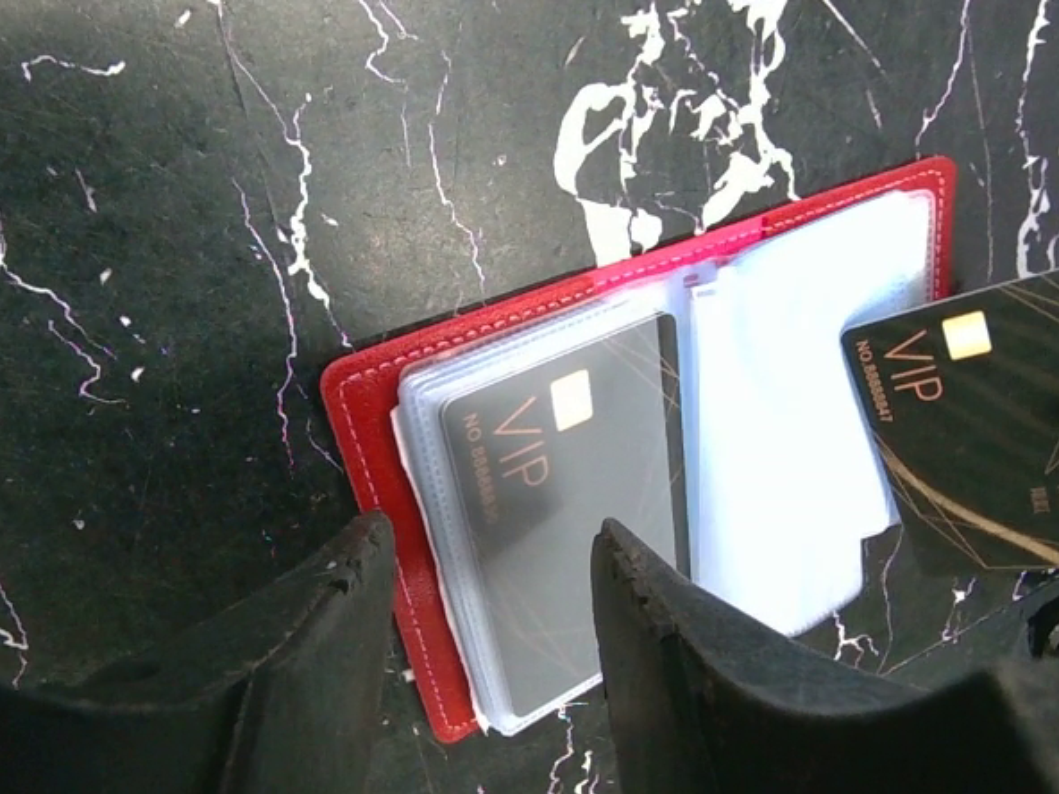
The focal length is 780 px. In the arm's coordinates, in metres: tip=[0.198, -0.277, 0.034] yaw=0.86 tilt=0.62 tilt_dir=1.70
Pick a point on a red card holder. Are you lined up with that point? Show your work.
Red card holder: at (360, 385)
Where the gripper would land if lowered straight down: (477, 515)
Gap right in the picture ≈ -0.019 m
Gap up in the picture ≈ 0.028 m
Picture right, in the arm's axes = (cos(yaw), sin(yaw)) = (cos(0.86), sin(0.86)) = (0.652, 0.758)
Picture up, in the arm's axes = (-sin(yaw), cos(yaw)) = (-0.758, 0.652)
Move = gap right * picture right + gap up * picture up = -0.019 * (0.652, 0.758) + 0.028 * (-0.758, 0.652) = (-0.034, 0.004) m
New position = tip + move = (0.198, -0.277) + (-0.034, 0.004) = (0.164, -0.273) m
Distance to move = sqrt((-0.034)^2 + 0.004^2) = 0.034 m
Lined up (within 0.02 m)? 0.034 >= 0.02, so no
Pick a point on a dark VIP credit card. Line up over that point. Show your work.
Dark VIP credit card: at (1018, 492)
Where the gripper would land if lowered straight down: (477, 515)
Gap right in the picture ≈ 0.137 m
Gap up in the picture ≈ -0.014 m (measured parallel to the ground, though from here the point appears above the landing spot)
Picture right, in the arm's axes = (cos(yaw), sin(yaw)) = (cos(0.86), sin(0.86)) = (0.652, 0.758)
Picture up, in the arm's axes = (-sin(yaw), cos(yaw)) = (-0.758, 0.652)
Move = gap right * picture right + gap up * picture up = 0.137 * (0.652, 0.758) + (-0.014) * (-0.758, 0.652) = (0.100, 0.095) m
New position = tip + move = (0.198, -0.277) + (0.100, 0.095) = (0.298, -0.182) m
Distance to move = sqrt(0.100^2 + 0.095^2) = 0.138 m
Already lined up (within 0.02 m)? 0.138 >= 0.02, so no
